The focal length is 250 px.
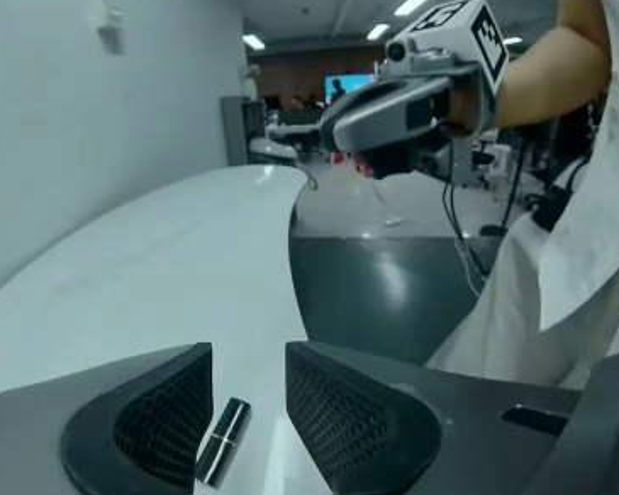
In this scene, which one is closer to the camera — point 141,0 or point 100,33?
point 100,33

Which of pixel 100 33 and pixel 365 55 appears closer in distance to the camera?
pixel 100 33

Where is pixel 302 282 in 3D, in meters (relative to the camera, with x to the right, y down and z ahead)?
(-0.037, 0.207, 1.540)

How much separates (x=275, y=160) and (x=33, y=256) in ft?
5.62

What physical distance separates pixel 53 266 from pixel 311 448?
55.7cm

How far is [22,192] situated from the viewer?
1.050 ft

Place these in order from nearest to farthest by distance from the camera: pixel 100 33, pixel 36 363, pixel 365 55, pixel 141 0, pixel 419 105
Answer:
1. pixel 419 105
2. pixel 36 363
3. pixel 100 33
4. pixel 141 0
5. pixel 365 55

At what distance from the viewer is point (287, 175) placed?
2.600 ft

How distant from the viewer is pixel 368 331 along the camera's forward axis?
1.25 m

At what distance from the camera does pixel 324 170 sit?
3.71 m

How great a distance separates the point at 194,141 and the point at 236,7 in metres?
1.64

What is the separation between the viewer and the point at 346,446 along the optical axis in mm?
74

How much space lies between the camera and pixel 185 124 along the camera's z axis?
1.01 m

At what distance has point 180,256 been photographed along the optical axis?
406 millimetres

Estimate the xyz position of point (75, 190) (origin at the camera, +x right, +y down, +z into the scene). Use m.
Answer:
(-0.588, -0.136, 0.469)

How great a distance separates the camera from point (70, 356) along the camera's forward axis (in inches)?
8.48

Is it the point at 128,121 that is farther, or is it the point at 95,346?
the point at 128,121

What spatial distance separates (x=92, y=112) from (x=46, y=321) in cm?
58.8

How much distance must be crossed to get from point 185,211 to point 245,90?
1.82m

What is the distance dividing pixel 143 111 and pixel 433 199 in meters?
2.87

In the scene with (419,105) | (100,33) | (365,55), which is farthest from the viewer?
(365,55)

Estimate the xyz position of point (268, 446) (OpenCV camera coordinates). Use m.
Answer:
(-0.025, 0.167, 0.188)

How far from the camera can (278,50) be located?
402.2cm
